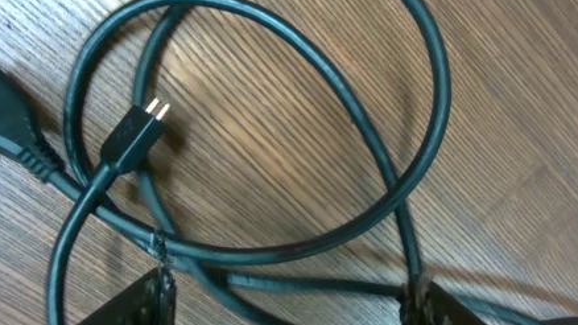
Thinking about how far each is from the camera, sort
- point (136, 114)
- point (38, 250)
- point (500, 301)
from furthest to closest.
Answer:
point (500, 301) > point (38, 250) > point (136, 114)

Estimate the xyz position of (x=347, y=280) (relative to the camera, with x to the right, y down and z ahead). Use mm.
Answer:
(27, 54, 198)

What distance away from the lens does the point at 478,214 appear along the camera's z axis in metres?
0.205

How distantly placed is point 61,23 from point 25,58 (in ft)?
0.059

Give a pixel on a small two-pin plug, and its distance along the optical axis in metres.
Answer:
[136,134], 0.141 metres

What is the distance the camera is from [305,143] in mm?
180

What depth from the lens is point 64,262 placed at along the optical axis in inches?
6.30

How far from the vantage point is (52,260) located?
0.520 feet

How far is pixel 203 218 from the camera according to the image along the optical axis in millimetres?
178

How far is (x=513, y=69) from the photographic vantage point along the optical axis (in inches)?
7.59

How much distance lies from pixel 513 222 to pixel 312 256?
10.4 centimetres

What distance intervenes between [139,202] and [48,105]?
0.049 metres

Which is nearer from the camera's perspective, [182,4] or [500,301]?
[182,4]

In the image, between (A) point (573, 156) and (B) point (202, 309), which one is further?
(A) point (573, 156)

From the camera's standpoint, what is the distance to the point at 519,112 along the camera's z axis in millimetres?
198

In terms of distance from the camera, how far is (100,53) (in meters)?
0.156

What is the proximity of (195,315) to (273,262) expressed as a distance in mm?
46

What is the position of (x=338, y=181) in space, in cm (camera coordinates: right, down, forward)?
(2.2, 0.8, 18.7)
